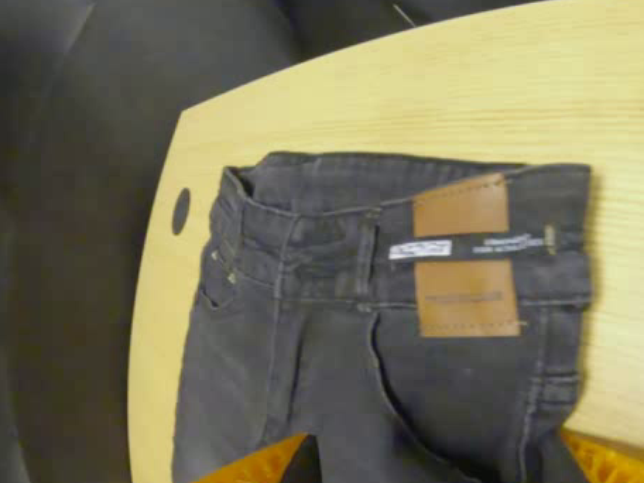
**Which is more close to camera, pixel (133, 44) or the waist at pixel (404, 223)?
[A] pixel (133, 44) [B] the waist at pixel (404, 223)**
B

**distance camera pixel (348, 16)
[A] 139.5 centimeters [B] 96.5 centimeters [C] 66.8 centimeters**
C

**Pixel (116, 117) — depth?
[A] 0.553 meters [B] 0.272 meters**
A

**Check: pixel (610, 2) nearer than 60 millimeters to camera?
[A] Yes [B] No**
B

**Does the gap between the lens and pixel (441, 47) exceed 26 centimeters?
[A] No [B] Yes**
A

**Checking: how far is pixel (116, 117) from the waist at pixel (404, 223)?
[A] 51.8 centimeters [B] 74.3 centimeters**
A

